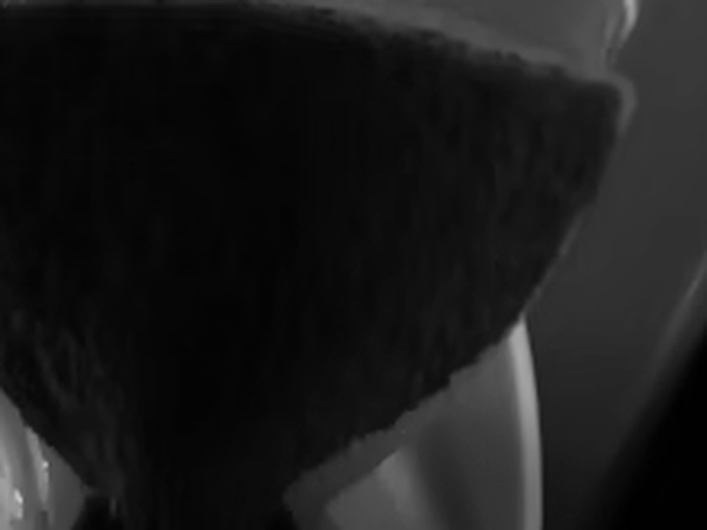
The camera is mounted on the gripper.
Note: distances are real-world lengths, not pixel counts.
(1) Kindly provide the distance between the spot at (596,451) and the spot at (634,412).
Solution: around 0.6 centimetres
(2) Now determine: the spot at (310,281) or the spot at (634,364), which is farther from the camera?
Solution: the spot at (634,364)
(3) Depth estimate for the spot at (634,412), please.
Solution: around 11.2 centimetres
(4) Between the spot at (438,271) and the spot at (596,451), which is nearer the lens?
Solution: the spot at (438,271)
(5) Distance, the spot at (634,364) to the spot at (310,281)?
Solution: around 4.8 centimetres
